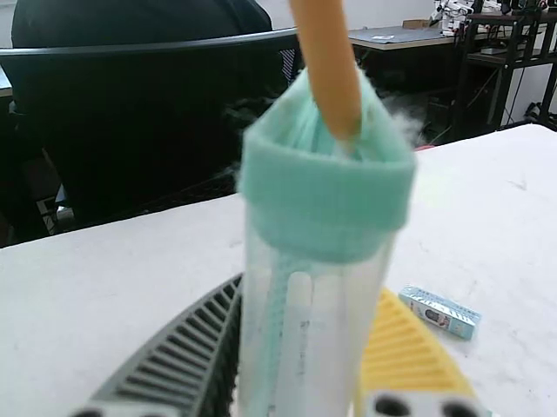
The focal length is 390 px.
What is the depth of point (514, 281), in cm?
34.2
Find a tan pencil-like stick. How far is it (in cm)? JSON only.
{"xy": [333, 58], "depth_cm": 7.6}
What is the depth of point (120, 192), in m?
0.70
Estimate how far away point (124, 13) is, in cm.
62.4
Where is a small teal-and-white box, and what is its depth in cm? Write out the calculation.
Position in the image: (438, 310)
Edge pixels: (432, 323), (443, 297)
Span in the image = √((443 - 432)² + (323 - 297)²) = 28 px
Real span ≈ 2.2 cm
Distance from the camera = focal length × real span / span in the image = 390 × 2.2 / 28 = 30.6 cm
